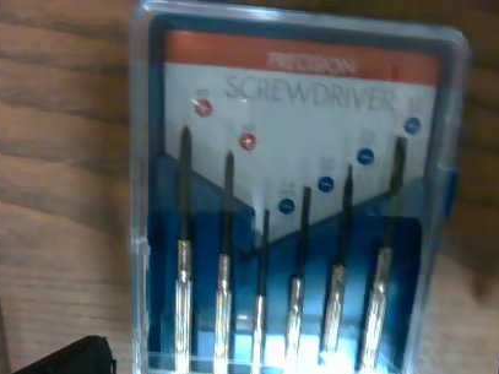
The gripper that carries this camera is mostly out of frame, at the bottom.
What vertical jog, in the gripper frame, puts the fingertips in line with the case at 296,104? The gripper should go 0.055 m up.
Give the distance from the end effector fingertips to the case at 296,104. My estimate: 0.062 m.
